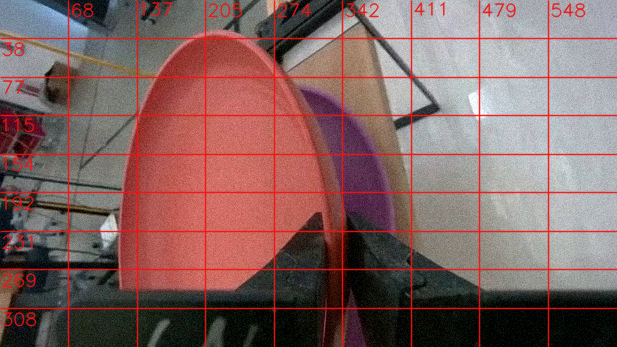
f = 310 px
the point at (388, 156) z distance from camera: 166 millimetres.
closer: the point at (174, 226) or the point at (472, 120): The point at (174, 226).
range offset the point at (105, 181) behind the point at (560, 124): 3196 millimetres.
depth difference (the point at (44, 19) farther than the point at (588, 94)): 4756 millimetres.
